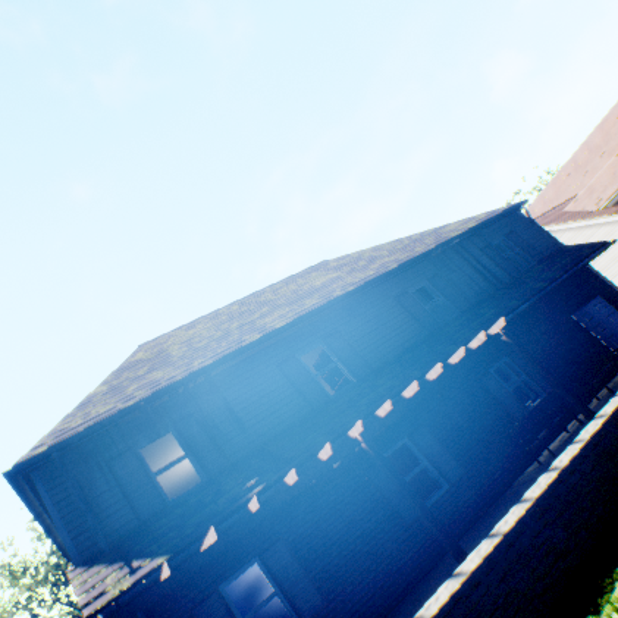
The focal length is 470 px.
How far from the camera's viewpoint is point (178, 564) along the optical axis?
8051mm

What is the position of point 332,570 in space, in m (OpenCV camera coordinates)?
(0.48, 5.73, 10.08)

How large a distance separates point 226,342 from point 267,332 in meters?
1.35

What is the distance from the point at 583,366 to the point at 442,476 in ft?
21.0

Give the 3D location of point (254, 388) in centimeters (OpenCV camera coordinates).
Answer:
(-147, 213, 1226)

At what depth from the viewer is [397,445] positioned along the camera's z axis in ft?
40.8

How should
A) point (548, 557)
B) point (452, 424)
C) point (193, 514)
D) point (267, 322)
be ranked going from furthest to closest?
point (267, 322) → point (452, 424) → point (193, 514) → point (548, 557)

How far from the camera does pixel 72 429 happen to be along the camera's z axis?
10.3 meters

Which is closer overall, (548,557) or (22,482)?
(548,557)

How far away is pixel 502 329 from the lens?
37.7ft

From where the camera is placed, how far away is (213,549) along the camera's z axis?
6814mm

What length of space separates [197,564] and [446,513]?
722cm

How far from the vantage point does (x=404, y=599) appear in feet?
33.2

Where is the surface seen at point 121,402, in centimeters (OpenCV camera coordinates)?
(-466, 235, 1110)

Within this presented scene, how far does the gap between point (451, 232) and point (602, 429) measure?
12332 mm

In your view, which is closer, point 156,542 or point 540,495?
point 540,495

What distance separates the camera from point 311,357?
55.9ft

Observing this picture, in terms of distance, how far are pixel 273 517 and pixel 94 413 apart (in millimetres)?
4993

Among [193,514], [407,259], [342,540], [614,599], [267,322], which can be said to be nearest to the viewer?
[614,599]

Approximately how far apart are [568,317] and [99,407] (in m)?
15.8

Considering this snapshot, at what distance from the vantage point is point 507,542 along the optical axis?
6242 millimetres

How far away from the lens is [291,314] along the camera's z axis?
47.3 ft

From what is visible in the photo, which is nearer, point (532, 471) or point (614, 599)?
point (614, 599)
